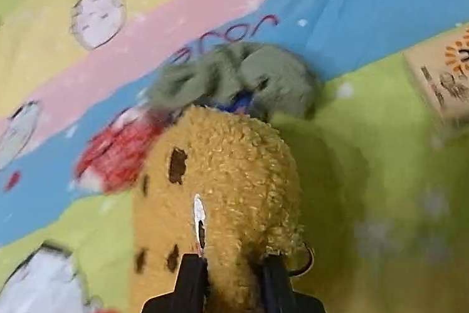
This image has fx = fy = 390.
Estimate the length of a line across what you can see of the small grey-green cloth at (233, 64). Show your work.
True size ≈ 3.5 cm
Opposite edges: (232, 103), (235, 42)
Size in the image = √((235 − 232)² + (103 − 42)²) = 61 px
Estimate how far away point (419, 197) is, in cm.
16.5
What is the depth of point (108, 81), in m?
0.384
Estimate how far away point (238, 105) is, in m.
0.213
